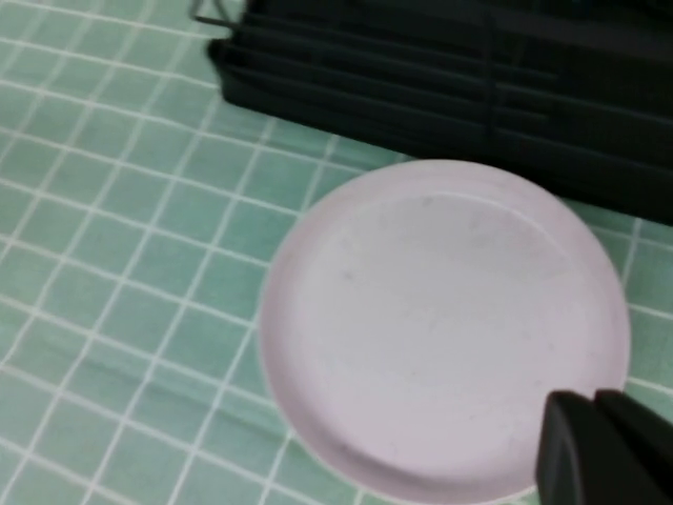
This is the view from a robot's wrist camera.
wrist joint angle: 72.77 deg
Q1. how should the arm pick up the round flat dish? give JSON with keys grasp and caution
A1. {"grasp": "pinch the rim from the side", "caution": "grip gently and keep it level while lifting"}

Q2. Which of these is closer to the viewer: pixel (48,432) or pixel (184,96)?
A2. Looks like pixel (48,432).

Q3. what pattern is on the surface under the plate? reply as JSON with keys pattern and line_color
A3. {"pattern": "grid", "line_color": "white"}

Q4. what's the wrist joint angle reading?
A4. 72.77 deg

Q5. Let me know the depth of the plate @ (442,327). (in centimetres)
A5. 36.2 cm or so.

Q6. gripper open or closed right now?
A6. The gripper looks closed, with its dark fingertips close together at the lower right.

